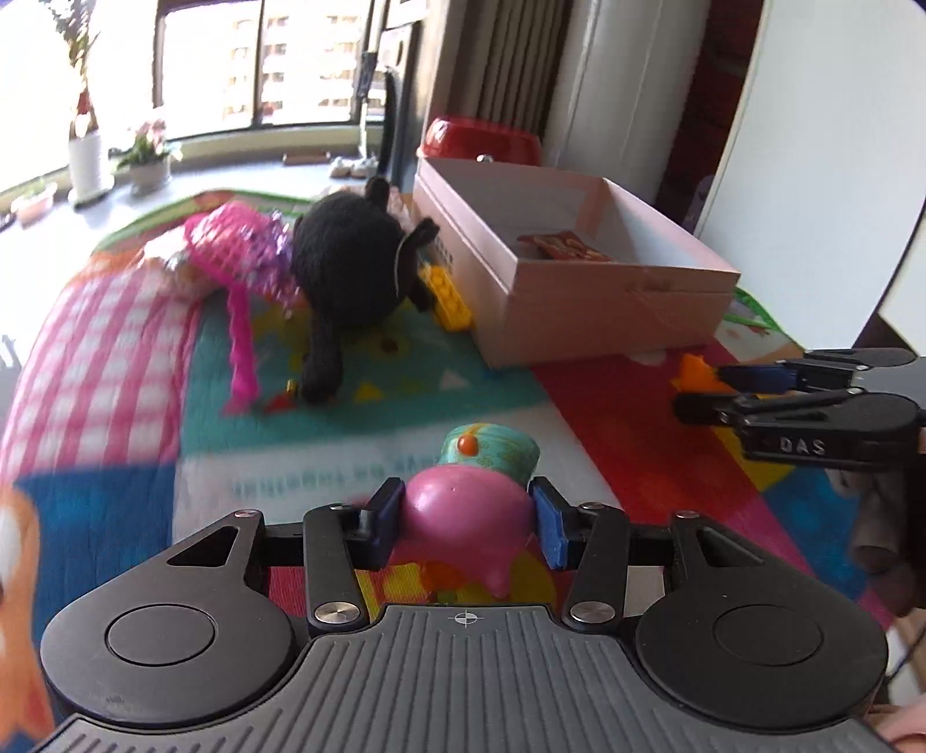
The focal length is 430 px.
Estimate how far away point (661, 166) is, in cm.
97.7
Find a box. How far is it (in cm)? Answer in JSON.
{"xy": [579, 313], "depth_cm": 23.8}
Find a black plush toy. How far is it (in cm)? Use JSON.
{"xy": [347, 278], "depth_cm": 22.2}
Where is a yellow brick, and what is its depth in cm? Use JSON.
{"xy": [448, 295], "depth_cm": 27.7}
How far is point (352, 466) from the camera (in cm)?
18.5
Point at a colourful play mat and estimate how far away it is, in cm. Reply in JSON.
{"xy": [607, 417], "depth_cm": 23.4}
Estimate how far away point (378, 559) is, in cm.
9.4
